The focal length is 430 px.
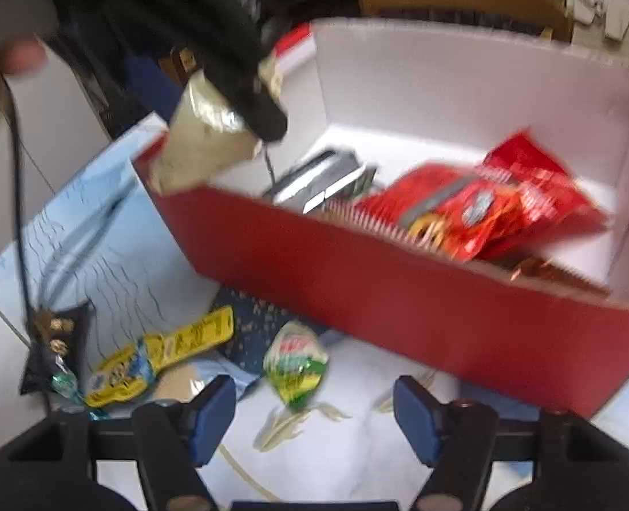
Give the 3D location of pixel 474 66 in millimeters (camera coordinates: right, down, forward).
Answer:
(122, -147, 288)

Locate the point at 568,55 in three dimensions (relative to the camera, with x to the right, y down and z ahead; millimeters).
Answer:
(177, -145, 238)

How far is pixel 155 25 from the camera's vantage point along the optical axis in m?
0.13

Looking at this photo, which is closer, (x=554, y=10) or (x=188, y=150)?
(x=188, y=150)

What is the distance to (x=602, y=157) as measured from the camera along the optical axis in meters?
0.27

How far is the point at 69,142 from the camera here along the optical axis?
72.16 inches

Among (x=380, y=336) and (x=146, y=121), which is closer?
(x=380, y=336)

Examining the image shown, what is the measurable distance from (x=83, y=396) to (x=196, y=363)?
0.10 metres

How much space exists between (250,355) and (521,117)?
26.7 centimetres

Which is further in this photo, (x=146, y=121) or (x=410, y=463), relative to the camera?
(x=146, y=121)

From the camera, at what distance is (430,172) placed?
259 mm

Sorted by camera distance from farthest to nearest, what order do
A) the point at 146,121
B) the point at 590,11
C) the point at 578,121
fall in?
the point at 590,11, the point at 146,121, the point at 578,121

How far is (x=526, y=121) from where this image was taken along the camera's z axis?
0.29m

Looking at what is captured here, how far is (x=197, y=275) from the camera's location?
1.024 feet

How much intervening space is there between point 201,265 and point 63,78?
6.504 feet

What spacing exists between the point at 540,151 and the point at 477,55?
0.09 metres

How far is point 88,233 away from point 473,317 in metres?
0.36

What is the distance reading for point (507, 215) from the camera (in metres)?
0.21

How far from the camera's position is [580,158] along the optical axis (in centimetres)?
28.6

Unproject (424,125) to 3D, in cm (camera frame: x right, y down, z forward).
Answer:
(9.6, -11.5, 35.2)

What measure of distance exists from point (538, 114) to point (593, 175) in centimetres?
6.9

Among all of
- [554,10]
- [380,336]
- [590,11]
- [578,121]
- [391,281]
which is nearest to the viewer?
[391,281]

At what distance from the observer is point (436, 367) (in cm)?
22.5
